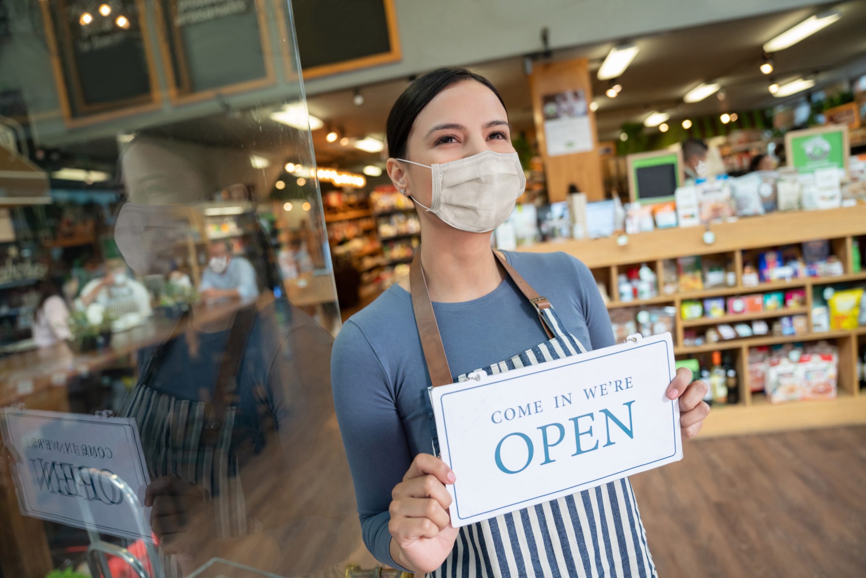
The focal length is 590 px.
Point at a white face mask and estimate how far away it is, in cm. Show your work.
Location: (475, 190)
Edges: (418, 204), (526, 178)
Span in pixels = √((526 − 418)² + (204 − 178)²) = 111 px
Actual span ≈ 14.5 cm
Depth = focal length × actual span ÷ span in pixels = 590 × 14.5 ÷ 111 = 77.1 cm
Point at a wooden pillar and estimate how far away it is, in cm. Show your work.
Location: (565, 162)
Edges: (557, 62), (591, 200)
Span in pixels = √((591 − 557)² + (200 − 62)²) = 142 px
Actual span ≈ 81.3 cm
Depth = focal length × actual span ÷ span in pixels = 590 × 81.3 ÷ 142 = 337.8 cm
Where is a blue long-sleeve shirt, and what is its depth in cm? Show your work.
Location: (404, 377)
Edges: (346, 444), (572, 257)
Span in pixels = √((572 − 346)² + (444 − 257)²) = 293 px
Actual span ≈ 35.8 cm
Depth = focal length × actual span ÷ span in pixels = 590 × 35.8 ÷ 293 = 72.1 cm
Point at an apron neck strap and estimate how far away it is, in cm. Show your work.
Location: (433, 328)
Edges: (419, 329), (533, 289)
Span in pixels = √((533 − 419)² + (329 − 289)²) = 121 px
Actual span ≈ 14.9 cm
Depth = focal length × actual span ÷ span in pixels = 590 × 14.9 ÷ 121 = 72.7 cm
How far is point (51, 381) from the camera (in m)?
0.45
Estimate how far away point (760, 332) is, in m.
2.29
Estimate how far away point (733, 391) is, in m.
2.41
